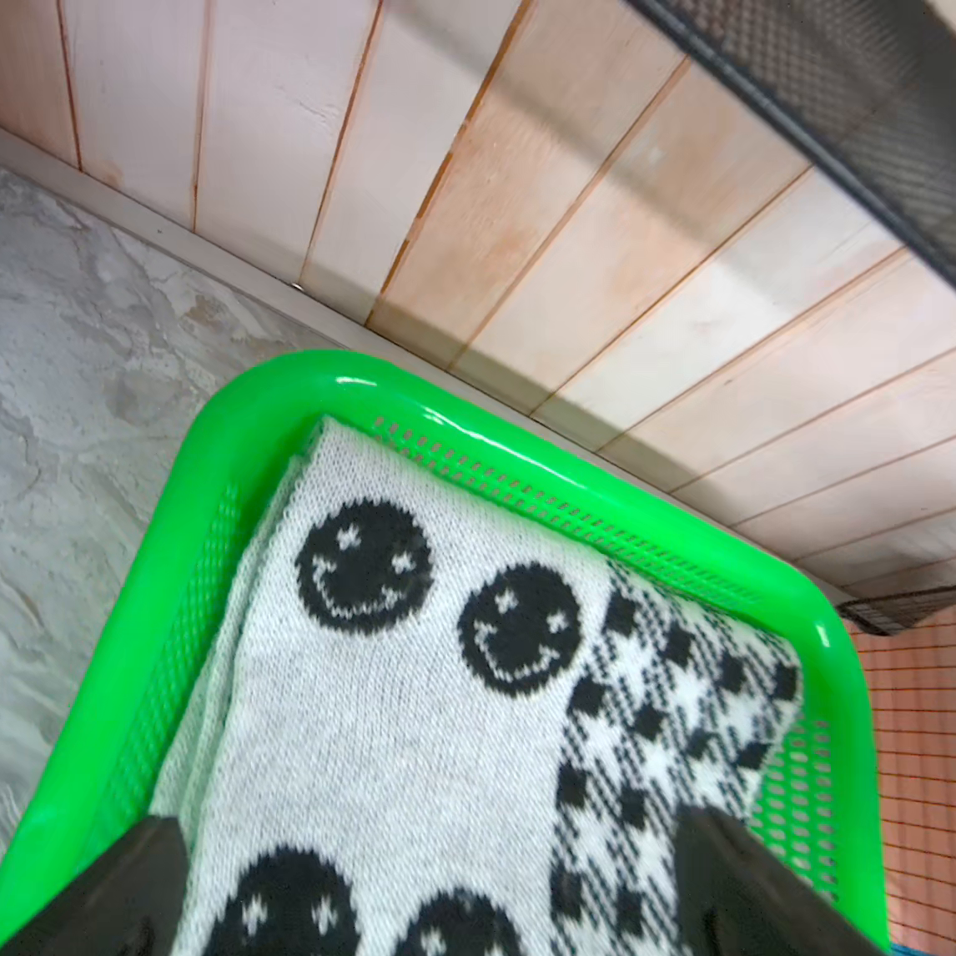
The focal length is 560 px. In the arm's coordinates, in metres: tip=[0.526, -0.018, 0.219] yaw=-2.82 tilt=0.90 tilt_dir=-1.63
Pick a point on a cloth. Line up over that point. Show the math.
Cloth: pixel (480, 706)
Spot straight below the gripper: (276, 772)
Error right in the image: about 0.090 m
Error up in the image: about 0.024 m
Image right, in the arm's axes = (cos(yaw), sin(yaw)) = (cos(-2.82), sin(-2.82)) = (-0.949, -0.316)
Image up, in the arm's axes = (-sin(yaw), cos(yaw)) = (0.316, -0.949)
Move = error right * image right + error up * image up = 0.090 * (-0.949, -0.316) + 0.024 * (0.316, -0.949) = (-0.078, -0.051) m
Goal = tip + move = (0.526, -0.018) + (-0.078, -0.051) = (0.448, -0.069) m
Distance to move = sqrt((-0.078)^2 + (-0.051)^2) = 0.093 m
Already lined up (within 0.02 m)? 0.093 >= 0.02, so no
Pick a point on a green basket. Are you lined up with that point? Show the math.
Green basket: pixel (813, 822)
Spot straight below the gripper: (276, 772)
Error right in the image: about 0.271 m
Error up in the image: about -0.029 m
Image right, in the arm's axes = (cos(yaw), sin(yaw)) = (cos(-2.82), sin(-2.82)) = (-0.949, -0.316)
Image up, in the arm's axes = (-sin(yaw), cos(yaw)) = (0.316, -0.949)
Move = error right * image right + error up * image up = 0.271 * (-0.949, -0.316) + (-0.029) * (0.316, -0.949) = (-0.266, -0.058) m
Goal = tip + move = (0.526, -0.018) + (-0.266, -0.058) = (0.260, -0.076) m
Distance to move = sqrt((-0.266)^2 + (-0.058)^2) = 0.272 m
Lined up (within 0.02 m)? 0.272 >= 0.02, so no
